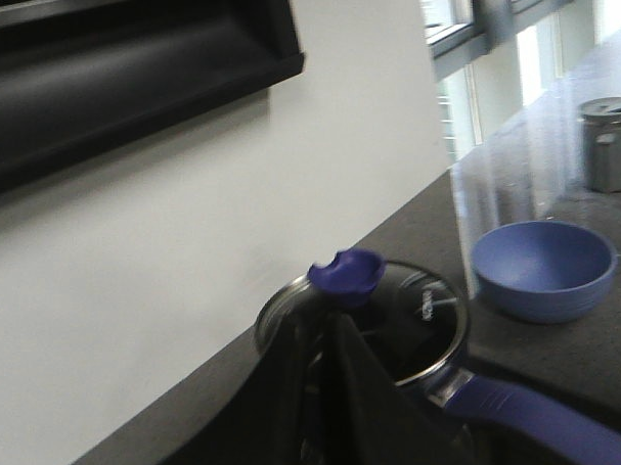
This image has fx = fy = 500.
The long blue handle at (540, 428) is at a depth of 0.292 meters.
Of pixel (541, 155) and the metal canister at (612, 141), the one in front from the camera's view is the metal canister at (612, 141).
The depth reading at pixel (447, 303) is 0.391 meters.
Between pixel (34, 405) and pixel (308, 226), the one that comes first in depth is pixel (34, 405).
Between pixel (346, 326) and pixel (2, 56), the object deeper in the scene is pixel (2, 56).
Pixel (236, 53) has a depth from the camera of 0.524 meters.
